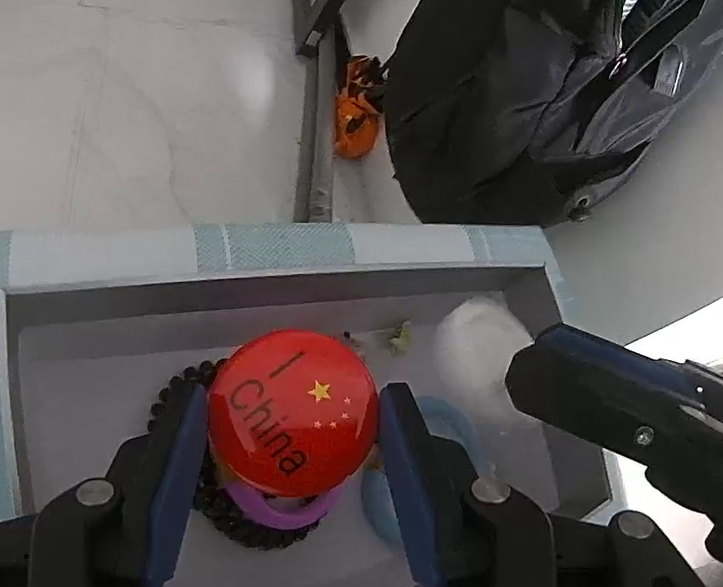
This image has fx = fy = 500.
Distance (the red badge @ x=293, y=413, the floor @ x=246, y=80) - 85.9 centimetres
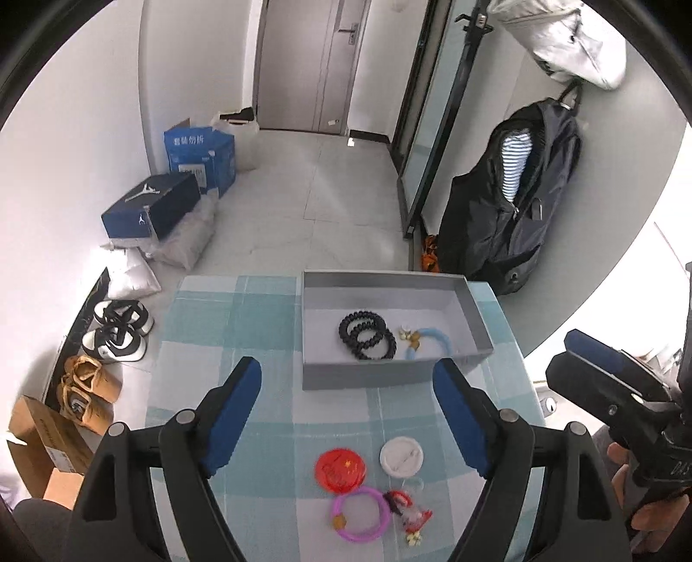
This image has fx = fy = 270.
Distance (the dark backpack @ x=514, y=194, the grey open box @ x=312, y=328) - 41.7 centimetres
